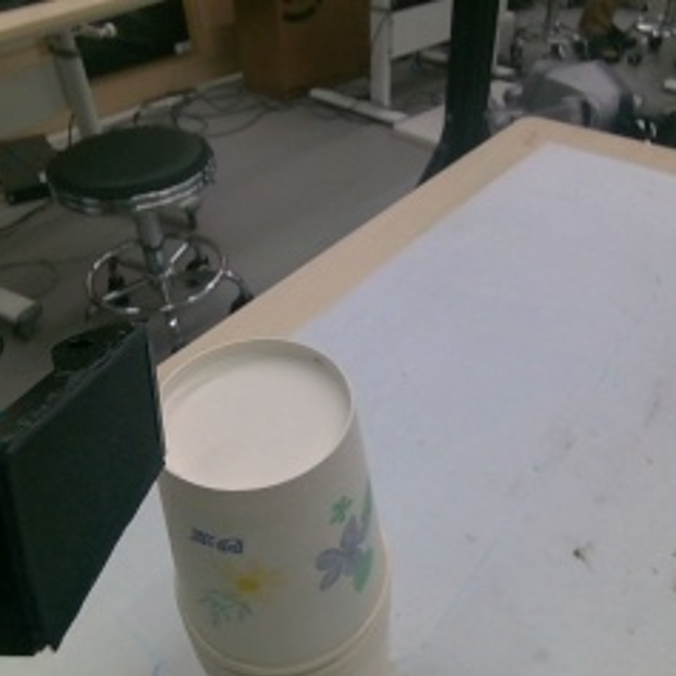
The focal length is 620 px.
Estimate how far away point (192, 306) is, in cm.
147.9
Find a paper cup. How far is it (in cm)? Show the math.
Location: (278, 549)
Edges: (166, 522), (369, 492)
Apparent size = sqrt((369 - 166)^2 + (522 - 492)^2) = 205 px
Real size ≈ 5.3 cm
Distance = focal length * real size / apparent size = 620 * 5.3 / 205 = 16.0 cm
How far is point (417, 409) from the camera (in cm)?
40.7
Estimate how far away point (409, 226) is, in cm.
60.4
